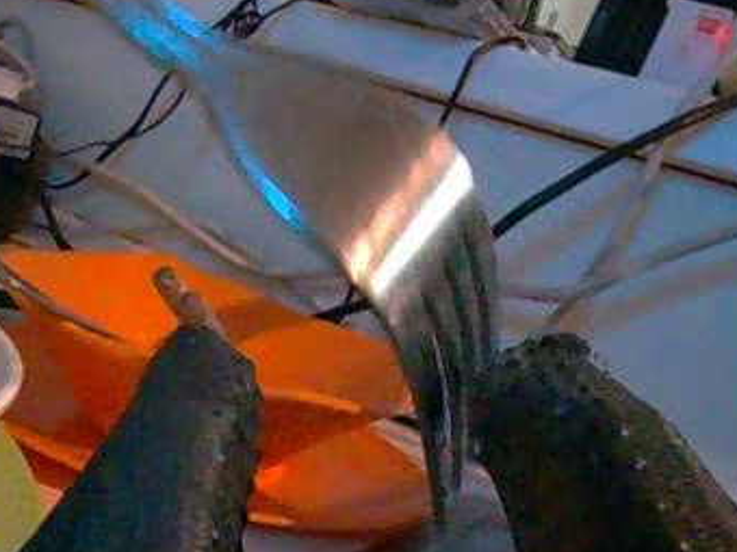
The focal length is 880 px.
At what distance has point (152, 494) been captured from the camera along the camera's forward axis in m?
0.068

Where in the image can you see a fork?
(276,135)

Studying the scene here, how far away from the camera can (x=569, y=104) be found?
481 millimetres

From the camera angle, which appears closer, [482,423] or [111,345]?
[482,423]

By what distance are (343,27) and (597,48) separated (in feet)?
0.515

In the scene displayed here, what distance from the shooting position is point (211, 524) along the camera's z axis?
2.71 inches

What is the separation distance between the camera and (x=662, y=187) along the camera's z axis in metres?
0.466

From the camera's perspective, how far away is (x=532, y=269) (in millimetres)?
498

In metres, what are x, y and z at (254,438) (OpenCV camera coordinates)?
(-0.012, 0.017, 0.090)

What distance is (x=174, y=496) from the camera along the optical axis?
6.8 centimetres

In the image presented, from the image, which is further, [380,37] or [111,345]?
[380,37]

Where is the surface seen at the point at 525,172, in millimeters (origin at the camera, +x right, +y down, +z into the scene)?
(88, -58, 501)

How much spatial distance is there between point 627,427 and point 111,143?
0.608 meters

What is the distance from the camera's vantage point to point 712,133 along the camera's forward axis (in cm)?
44.7

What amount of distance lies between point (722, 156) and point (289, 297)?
10.36 inches

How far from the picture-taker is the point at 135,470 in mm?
70

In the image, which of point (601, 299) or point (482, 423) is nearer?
point (482, 423)

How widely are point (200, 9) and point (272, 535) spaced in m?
0.401
